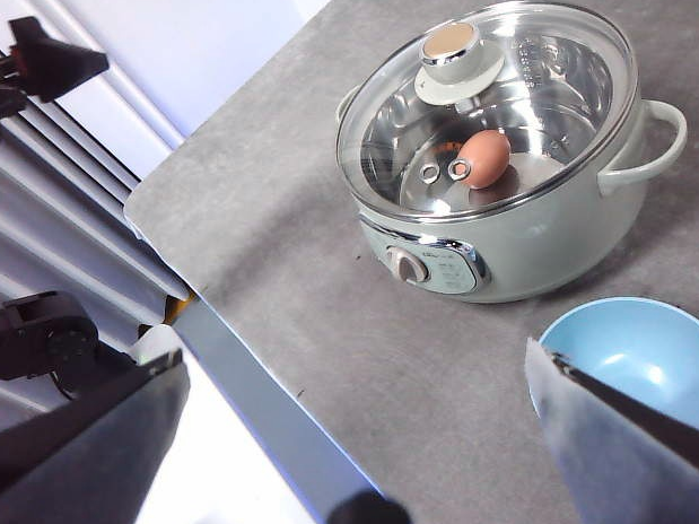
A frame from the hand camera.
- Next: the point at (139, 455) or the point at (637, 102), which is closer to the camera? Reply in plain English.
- That's the point at (139, 455).
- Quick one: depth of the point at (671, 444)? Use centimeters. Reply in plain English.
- It's roughly 8.5 centimetres from the lens.
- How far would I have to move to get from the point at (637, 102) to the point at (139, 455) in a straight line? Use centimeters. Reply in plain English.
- Best guess: 36.8 centimetres.
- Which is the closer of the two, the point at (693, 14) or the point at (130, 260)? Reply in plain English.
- I'd say the point at (693, 14).
